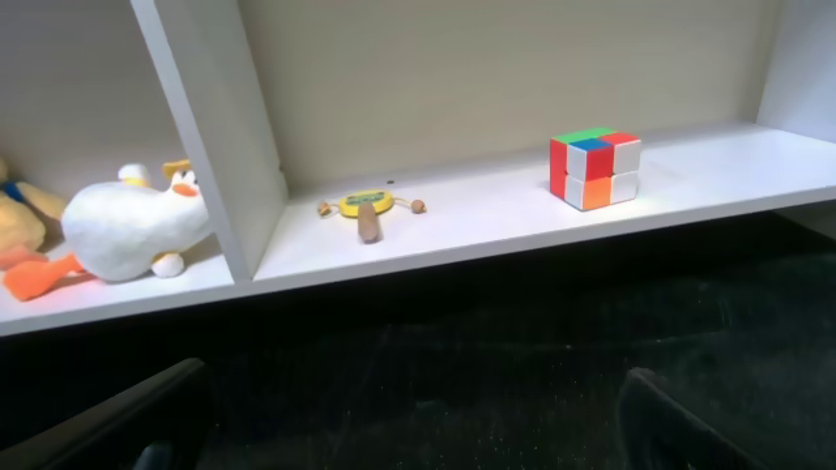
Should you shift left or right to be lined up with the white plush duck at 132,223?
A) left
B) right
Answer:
A
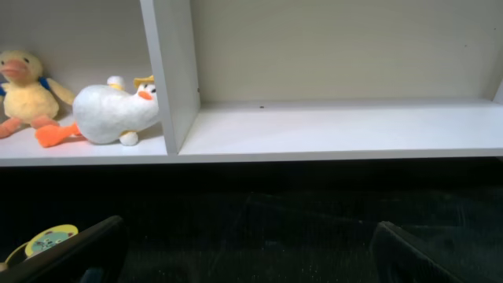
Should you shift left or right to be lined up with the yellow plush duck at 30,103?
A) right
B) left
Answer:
B
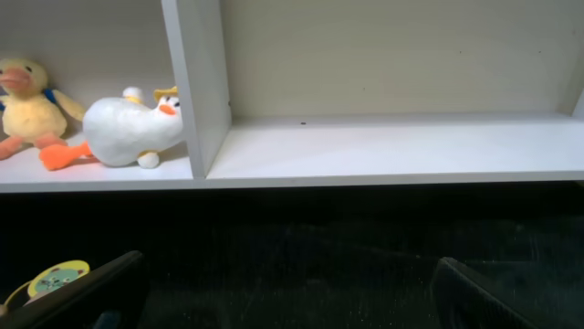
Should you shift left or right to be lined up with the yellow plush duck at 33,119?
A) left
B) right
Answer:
A
